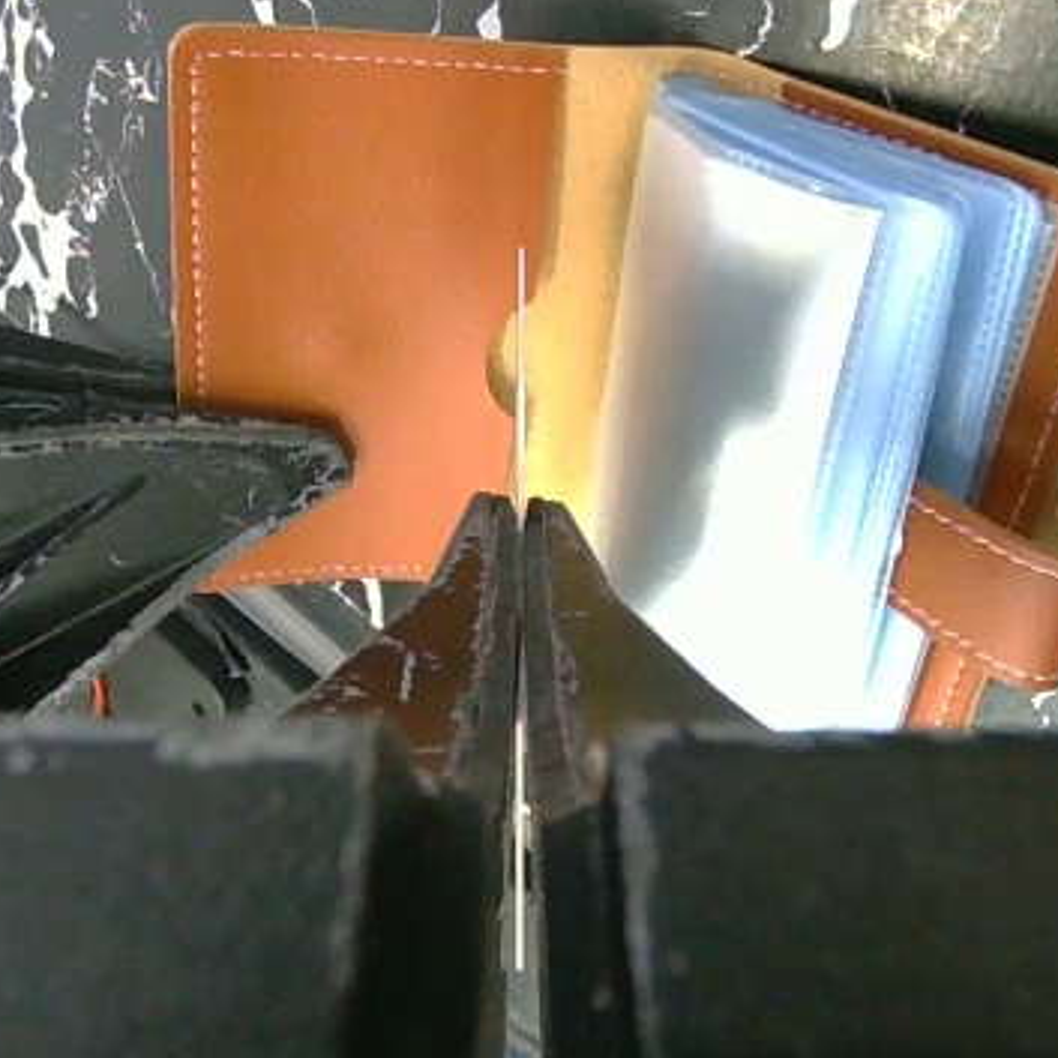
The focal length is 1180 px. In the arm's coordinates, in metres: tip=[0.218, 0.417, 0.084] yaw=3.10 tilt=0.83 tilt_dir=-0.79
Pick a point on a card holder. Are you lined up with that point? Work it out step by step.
Card holder: pixel (364, 175)
Where the gripper would land, going straight down: (670, 450)
Gap right in the picture ≈ -0.048 m
Gap up in the picture ≈ 0.038 m
Picture right, in the arm's axes = (cos(yaw), sin(yaw)) = (cos(3.10), sin(3.10)) = (-0.999, 0.042)
Picture up, in the arm's axes = (-sin(yaw), cos(yaw)) = (-0.042, -0.999)
Move = gap right · picture right + gap up · picture up = -0.048 · (-0.999, 0.042) + 0.038 · (-0.042, -0.999) = (0.046, -0.040) m
New position = tip + move = (0.218, 0.417) + (0.046, -0.040) = (0.264, 0.377) m
Distance to move = √(0.046² + (-0.040)²) = 0.061 m
Lined up (within 0.02 m)? 0.061 ≥ 0.02, so no
